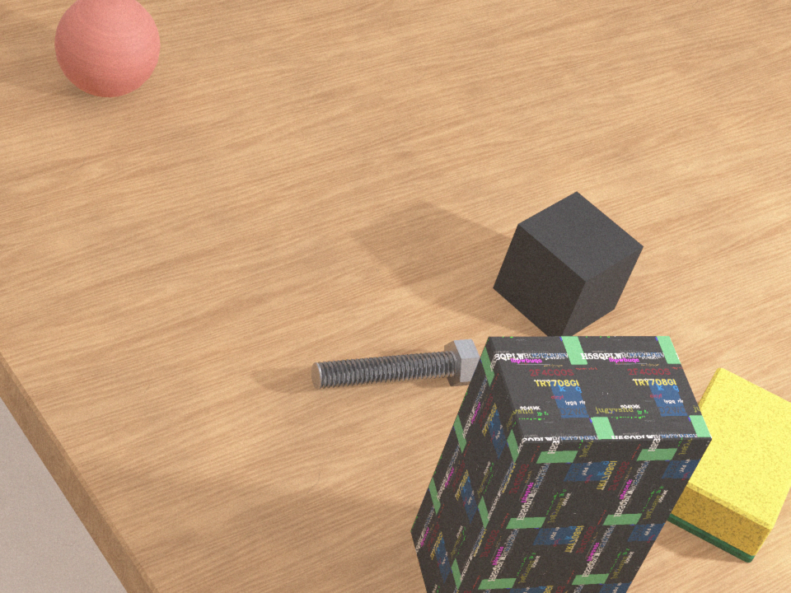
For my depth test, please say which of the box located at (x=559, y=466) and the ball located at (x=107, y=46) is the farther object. The ball
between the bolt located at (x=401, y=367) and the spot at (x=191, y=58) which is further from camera The spot at (x=191, y=58)
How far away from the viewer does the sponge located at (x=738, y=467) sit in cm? 102.6 cm
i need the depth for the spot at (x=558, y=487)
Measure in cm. 86.4 cm
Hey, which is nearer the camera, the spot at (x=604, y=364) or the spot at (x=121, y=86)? The spot at (x=604, y=364)
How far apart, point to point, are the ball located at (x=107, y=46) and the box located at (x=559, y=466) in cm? 44.2 cm
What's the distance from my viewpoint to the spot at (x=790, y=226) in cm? 124.7 cm
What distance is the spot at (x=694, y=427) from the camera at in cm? 86.3 cm
